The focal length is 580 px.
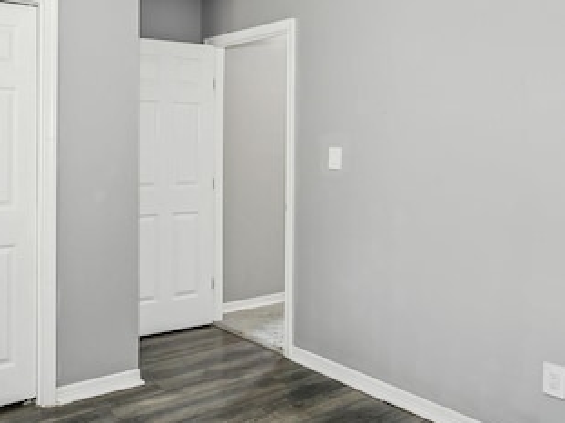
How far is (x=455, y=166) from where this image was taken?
2.98 metres

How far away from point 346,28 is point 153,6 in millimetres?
1587

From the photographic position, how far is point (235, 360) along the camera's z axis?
3.77 m

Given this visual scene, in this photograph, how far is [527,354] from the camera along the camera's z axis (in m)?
2.80

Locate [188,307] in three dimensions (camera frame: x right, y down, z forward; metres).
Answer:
(-0.71, 0.70, 4.32)

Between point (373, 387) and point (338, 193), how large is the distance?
42.1 inches

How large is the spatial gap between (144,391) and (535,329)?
6.35 ft

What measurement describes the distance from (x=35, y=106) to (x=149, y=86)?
1.25 m

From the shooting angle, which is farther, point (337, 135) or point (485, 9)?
point (337, 135)

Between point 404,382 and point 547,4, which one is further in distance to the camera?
point 404,382

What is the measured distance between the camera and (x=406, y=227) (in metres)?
3.20

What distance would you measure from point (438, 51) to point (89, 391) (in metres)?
2.51

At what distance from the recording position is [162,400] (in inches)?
123

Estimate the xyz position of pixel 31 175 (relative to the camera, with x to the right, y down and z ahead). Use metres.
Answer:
(-1.29, -0.18, 2.83)

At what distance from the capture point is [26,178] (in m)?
2.81

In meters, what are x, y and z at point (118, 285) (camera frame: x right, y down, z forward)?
(-0.91, 0.41, 3.18)

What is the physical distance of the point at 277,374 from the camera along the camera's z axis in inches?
141

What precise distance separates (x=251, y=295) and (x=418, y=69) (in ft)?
8.17

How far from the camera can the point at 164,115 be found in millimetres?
4057

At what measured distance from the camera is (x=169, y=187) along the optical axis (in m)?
4.14
